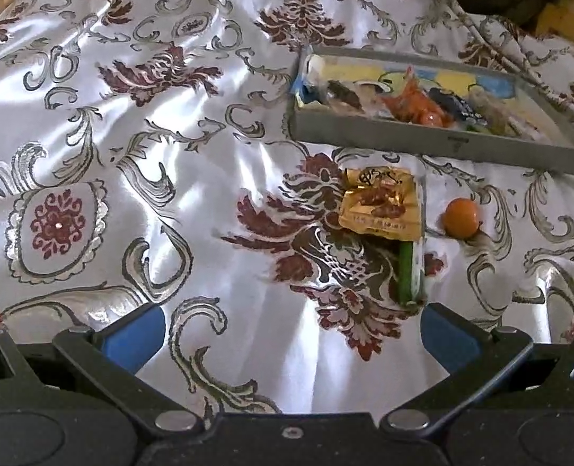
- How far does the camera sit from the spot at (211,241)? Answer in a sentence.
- The estimated depth of the spot at (211,241) from the camera is 24.6 centimetres.
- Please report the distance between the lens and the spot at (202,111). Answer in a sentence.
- The distance between the lens and the spot at (202,111) is 38.5 centimetres.
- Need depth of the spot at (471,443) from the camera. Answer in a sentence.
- In this image, the depth of the spot at (471,443) is roughly 5.2 centimetres.
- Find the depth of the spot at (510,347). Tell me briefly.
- The spot at (510,347) is at a depth of 8.2 centimetres.
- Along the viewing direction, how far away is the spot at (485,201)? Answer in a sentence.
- The camera's distance to the spot at (485,201) comes out to 33.2 centimetres.
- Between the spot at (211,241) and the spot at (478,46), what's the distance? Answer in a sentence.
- From the spot at (211,241) to the spot at (478,46) it is 66.2 centimetres.
